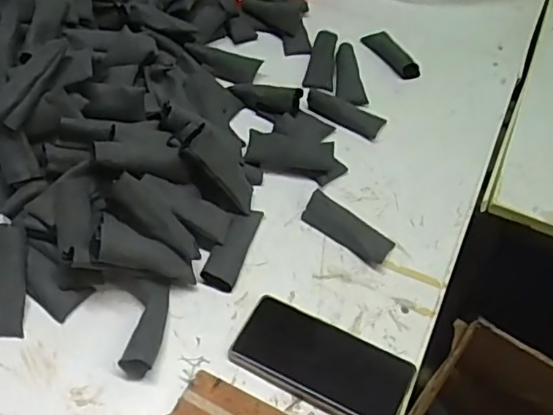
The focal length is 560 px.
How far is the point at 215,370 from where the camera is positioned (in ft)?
1.68

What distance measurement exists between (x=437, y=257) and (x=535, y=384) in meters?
0.39

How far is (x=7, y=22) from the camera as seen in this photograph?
623 millimetres

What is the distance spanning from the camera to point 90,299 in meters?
0.55

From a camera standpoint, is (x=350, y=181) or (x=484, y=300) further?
(x=484, y=300)

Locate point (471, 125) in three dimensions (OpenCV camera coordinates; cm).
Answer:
(25.6, -10.8, 73.1)

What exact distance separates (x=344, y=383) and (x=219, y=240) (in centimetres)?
18.8

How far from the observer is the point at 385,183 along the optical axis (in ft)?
2.17

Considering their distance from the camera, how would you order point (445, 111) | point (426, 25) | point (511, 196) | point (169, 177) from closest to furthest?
1. point (169, 177)
2. point (511, 196)
3. point (445, 111)
4. point (426, 25)

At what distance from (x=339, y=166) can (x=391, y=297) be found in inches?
6.77

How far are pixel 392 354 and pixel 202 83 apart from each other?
386mm

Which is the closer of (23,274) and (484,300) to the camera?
(23,274)

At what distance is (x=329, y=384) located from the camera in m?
0.51

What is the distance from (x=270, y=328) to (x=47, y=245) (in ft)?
0.79

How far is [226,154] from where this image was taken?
59.2 centimetres

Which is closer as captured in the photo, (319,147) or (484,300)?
(319,147)

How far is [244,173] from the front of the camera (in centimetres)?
63.8

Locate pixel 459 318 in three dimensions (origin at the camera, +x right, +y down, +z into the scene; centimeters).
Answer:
(28.4, 17.2, 86.3)

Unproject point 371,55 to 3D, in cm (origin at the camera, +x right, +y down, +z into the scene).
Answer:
(13.5, -21.7, 79.4)

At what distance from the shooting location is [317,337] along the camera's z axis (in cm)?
53.5

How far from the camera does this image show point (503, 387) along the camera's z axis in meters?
0.89

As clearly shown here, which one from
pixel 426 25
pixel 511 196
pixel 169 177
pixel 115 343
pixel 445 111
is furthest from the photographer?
pixel 426 25

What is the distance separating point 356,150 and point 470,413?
1.813ft
